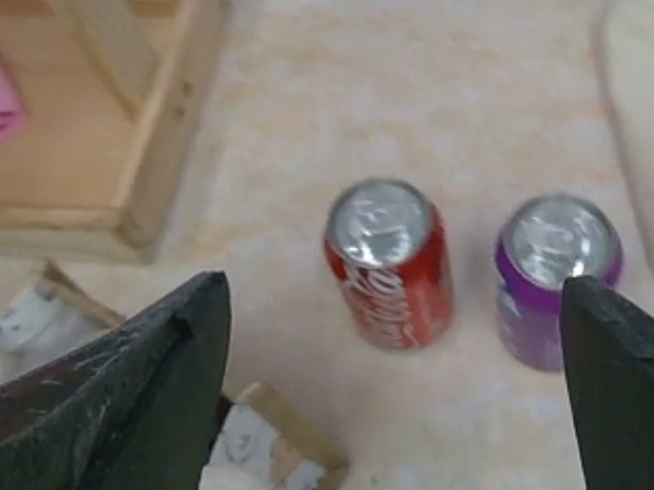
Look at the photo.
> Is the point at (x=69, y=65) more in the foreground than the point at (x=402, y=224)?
no
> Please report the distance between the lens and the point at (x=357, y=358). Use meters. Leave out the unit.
0.508
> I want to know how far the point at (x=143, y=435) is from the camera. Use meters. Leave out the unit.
0.101
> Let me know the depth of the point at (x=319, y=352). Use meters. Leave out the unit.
0.515
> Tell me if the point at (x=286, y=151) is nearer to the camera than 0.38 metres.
no
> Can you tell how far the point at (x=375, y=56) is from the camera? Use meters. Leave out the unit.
0.612
